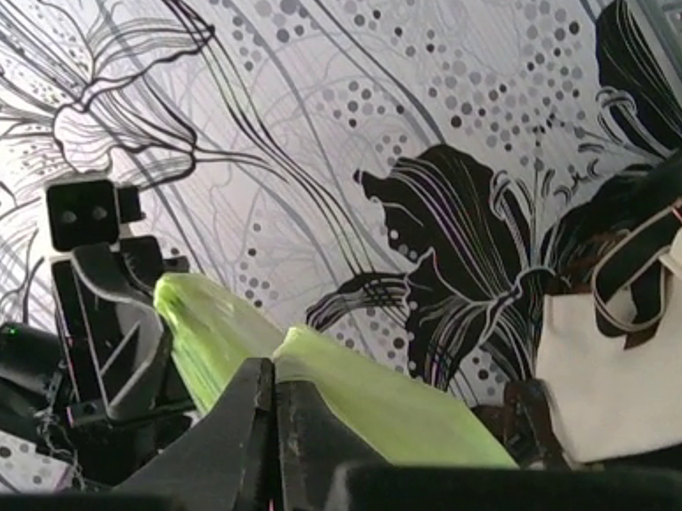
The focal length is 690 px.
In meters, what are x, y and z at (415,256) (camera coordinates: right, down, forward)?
(0.092, 0.002, 0.882)

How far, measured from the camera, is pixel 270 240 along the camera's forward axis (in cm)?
82.7

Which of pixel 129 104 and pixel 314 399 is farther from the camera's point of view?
pixel 129 104

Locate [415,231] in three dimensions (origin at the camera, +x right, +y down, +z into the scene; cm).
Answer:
(9.1, -2.9, 87.5)

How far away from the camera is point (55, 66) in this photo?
0.724 meters

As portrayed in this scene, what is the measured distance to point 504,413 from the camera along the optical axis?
2.935 feet

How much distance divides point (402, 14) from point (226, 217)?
311 mm

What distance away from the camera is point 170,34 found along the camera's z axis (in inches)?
29.52

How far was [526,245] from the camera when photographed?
0.918 m

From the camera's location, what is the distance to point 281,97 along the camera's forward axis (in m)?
0.796

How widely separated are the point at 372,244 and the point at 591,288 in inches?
10.20

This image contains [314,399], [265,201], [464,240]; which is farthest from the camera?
[464,240]

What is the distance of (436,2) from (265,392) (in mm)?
782

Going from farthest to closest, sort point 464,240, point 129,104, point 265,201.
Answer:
point 464,240
point 265,201
point 129,104

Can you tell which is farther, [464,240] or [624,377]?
[464,240]

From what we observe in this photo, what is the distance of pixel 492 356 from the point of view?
0.940 m

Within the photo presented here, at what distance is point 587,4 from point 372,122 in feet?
0.987

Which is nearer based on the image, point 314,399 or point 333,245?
point 314,399

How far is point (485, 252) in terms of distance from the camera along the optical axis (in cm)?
90.6

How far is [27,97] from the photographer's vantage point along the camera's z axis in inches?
28.45

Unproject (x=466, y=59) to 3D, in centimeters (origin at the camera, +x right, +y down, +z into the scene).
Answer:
(14.7, -23.4, 84.4)

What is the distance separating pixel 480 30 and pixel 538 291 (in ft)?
1.125

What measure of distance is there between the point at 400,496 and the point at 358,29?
2.674 ft
